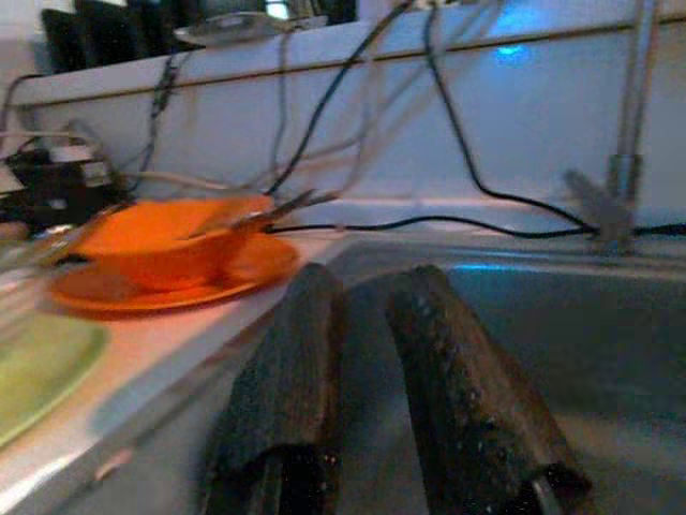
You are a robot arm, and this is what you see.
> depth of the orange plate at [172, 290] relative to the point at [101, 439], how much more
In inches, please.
About 6.9 inches
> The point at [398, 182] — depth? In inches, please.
About 19.9 inches
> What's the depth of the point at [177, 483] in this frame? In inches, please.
About 7.3 inches
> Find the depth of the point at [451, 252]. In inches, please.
About 17.1 inches
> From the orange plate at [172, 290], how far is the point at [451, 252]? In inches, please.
About 10.7 inches
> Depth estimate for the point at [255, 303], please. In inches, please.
About 14.1 inches
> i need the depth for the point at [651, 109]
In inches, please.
About 15.2 inches
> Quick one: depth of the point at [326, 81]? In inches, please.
About 19.1 inches
